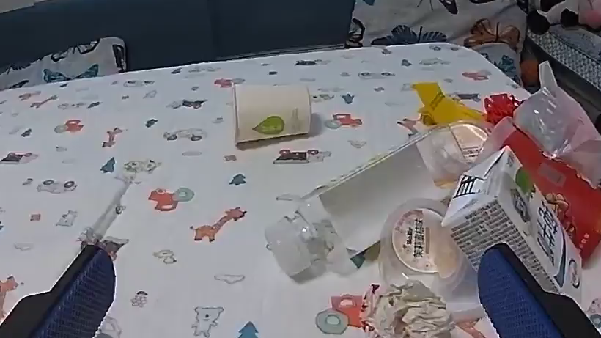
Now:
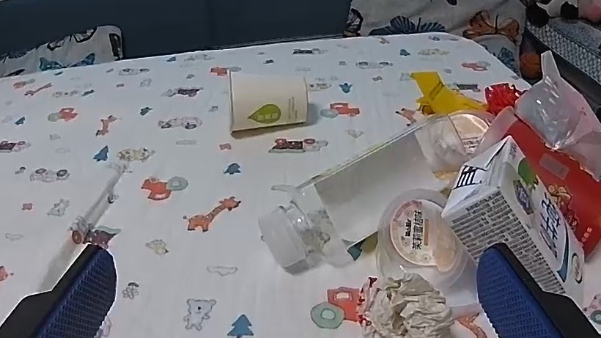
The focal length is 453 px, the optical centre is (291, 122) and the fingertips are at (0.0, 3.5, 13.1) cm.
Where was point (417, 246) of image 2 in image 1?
[418, 254]
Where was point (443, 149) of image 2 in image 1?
[444, 159]
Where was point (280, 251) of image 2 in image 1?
[285, 260]
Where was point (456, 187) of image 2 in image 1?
[456, 196]
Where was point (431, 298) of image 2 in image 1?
[433, 303]
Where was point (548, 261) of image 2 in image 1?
[545, 267]
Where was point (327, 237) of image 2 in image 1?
[331, 246]
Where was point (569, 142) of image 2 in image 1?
[566, 151]
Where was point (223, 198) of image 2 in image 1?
[229, 208]
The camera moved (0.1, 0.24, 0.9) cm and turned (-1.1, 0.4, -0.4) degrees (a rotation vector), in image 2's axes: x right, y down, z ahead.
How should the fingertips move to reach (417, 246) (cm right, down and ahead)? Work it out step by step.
Same point in image 1: (418, 254)
Lens distortion: small
Corrected for the turn = (418, 254) rotated by (1.1, -0.4, 0.4) degrees = (413, 245)
Parallax in x = 413 - 417 = -4 px, too small to triangulate
Estimated depth ~ 29.6 cm
Right of the camera ~ 8.7 cm
Down from the camera ~ 8.6 cm
Offset = (right, down, depth) - fingertips = (8.7, 8.6, 29.6) - (0.0, 3.5, 13.1) = (8.7, 5.1, 16.5) cm
Between the fingers? no
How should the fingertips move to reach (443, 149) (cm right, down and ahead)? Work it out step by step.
Same point in image 1: (444, 159)
Lens distortion: small
Corrected for the turn = (444, 159) rotated by (1.1, -0.4, 0.4) degrees = (440, 151)
Parallax in x = 440 - 443 = -3 px, too small to triangulate
Estimated depth ~ 35.8 cm
Right of the camera ~ 12.6 cm
Down from the camera ~ 2.3 cm
Offset = (right, down, depth) - fingertips = (12.6, 2.3, 35.8) - (0.0, 3.5, 13.1) = (12.6, -1.2, 22.7) cm
Between the fingers? no
